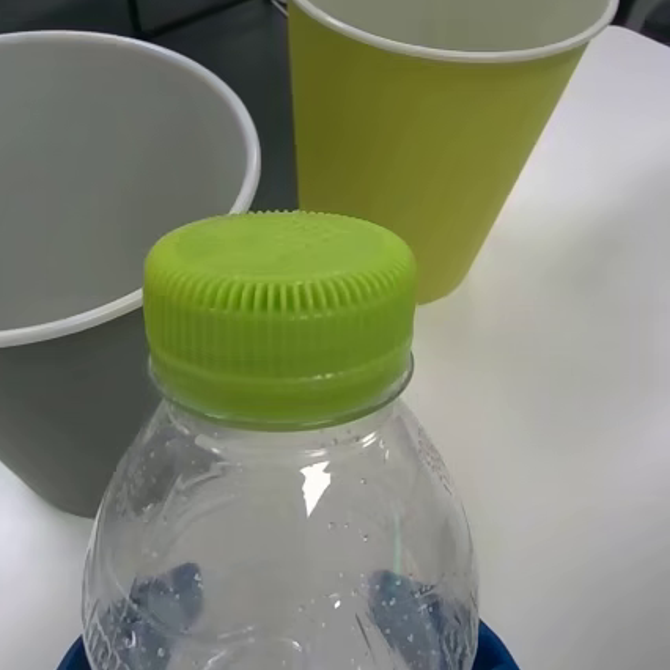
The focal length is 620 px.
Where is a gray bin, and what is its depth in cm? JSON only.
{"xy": [57, 304], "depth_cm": 44.6}
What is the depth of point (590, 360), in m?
0.506
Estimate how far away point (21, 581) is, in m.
0.396
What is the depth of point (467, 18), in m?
0.473
